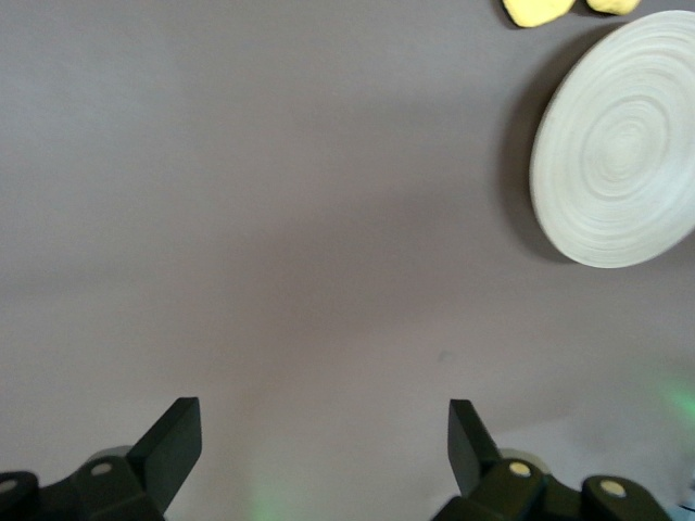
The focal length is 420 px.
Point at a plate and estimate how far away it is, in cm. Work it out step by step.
Pixel: (614, 147)
Opposite edges: (612, 33), (612, 267)
Apparent size = 267 − 33 = 234 px
Real size ≈ 28.4 cm
Depth = focal length × real size ÷ apparent size = 420 × 28.4 ÷ 234 = 51.0 cm
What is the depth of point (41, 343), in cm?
47.4
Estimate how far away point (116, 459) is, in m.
0.109
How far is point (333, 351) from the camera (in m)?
0.563
